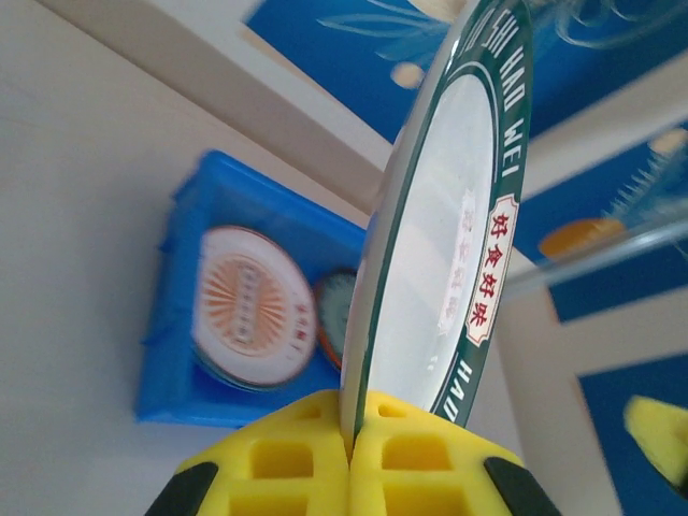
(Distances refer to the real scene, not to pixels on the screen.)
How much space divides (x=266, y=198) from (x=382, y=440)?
397mm

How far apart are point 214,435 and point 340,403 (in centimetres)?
35.8

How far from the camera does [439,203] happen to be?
157 millimetres

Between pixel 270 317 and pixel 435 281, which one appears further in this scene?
pixel 270 317

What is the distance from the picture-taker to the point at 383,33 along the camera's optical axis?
0.489 meters

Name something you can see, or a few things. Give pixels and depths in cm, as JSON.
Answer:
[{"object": "blue plastic bin", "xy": [172, 321], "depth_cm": 31.5}, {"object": "orange sunburst", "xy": [249, 306], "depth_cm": 44.4}]

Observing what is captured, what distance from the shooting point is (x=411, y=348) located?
6.47 inches

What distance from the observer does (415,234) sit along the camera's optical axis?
0.484ft

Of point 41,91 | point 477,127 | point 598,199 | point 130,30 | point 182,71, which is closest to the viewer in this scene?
point 477,127

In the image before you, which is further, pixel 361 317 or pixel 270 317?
pixel 270 317

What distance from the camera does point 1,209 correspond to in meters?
0.332

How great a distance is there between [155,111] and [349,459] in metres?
0.519

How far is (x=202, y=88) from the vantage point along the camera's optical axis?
53.4cm

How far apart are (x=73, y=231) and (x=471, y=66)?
36.6 centimetres

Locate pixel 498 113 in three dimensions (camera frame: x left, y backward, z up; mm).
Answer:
(-58, -159, 54)

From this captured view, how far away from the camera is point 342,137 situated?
0.617 m

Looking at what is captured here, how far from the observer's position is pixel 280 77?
0.528 metres

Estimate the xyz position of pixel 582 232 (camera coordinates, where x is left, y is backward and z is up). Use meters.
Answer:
(-0.489, -0.865, 0.051)
